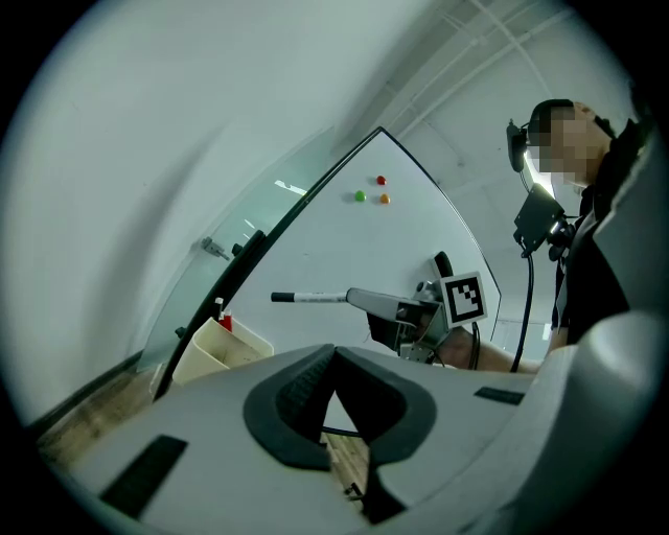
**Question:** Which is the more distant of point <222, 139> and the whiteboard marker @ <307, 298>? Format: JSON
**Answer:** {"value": "point <222, 139>"}

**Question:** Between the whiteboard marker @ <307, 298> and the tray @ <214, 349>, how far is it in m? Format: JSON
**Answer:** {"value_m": 0.176}

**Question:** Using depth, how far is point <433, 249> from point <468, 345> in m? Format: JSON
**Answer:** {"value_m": 0.364}

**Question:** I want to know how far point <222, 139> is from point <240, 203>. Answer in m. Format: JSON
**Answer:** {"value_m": 0.514}

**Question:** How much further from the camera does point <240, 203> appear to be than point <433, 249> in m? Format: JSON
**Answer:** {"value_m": 0.431}

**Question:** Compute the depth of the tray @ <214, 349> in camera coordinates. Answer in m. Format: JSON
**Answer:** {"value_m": 0.199}

